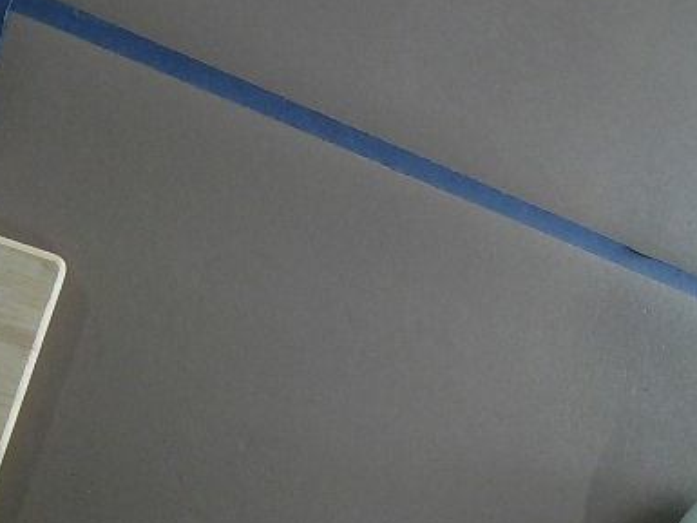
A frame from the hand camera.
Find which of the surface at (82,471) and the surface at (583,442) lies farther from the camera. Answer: The surface at (583,442) is the farther one.
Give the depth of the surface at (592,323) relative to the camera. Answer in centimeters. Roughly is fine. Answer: 40 cm.
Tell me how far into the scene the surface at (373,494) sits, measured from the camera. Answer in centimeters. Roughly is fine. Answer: I'd say 36 cm.
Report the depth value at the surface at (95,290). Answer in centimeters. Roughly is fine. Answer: Roughly 32 cm.
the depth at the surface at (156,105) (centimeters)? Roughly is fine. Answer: Depth: 32 cm.
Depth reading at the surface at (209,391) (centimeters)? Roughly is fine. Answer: Looks like 33 cm.
